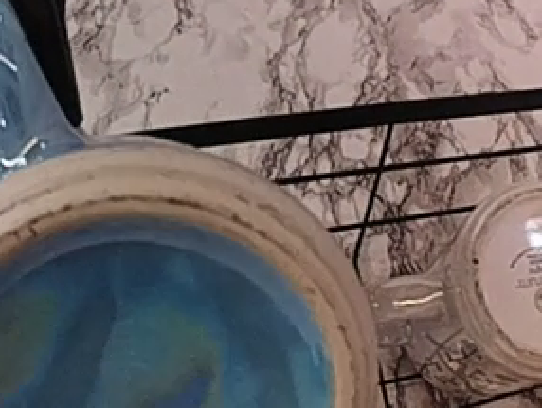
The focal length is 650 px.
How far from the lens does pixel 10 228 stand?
0.09 m

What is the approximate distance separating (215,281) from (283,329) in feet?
0.04

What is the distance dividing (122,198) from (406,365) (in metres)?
0.33

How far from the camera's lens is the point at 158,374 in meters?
0.10

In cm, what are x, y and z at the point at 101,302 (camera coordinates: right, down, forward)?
(-2.5, 1.5, 9.6)

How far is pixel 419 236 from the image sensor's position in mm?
432

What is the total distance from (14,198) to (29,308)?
1.7 cm

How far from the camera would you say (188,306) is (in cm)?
9.9

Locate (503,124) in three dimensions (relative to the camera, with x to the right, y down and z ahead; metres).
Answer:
(0.183, -0.060, 0.489)

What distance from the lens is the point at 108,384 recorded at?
0.10 metres

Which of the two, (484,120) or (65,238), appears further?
(484,120)

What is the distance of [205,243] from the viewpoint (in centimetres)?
9.5

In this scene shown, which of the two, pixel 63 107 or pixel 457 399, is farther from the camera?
pixel 457 399

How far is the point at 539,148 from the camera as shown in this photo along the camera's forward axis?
45.9 centimetres

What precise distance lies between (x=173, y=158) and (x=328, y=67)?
0.43 metres

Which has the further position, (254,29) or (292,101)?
(254,29)

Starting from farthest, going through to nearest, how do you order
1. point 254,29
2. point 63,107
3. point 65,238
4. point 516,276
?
point 254,29 > point 516,276 > point 63,107 > point 65,238

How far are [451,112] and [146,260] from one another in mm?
231

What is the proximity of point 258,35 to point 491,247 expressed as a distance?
31.7 cm

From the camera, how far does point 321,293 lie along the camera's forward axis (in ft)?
0.32

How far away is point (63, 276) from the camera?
0.09 m

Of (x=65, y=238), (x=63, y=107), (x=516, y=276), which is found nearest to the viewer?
(x=65, y=238)

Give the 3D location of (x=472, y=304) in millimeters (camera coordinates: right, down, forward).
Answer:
(82, 41, 254)
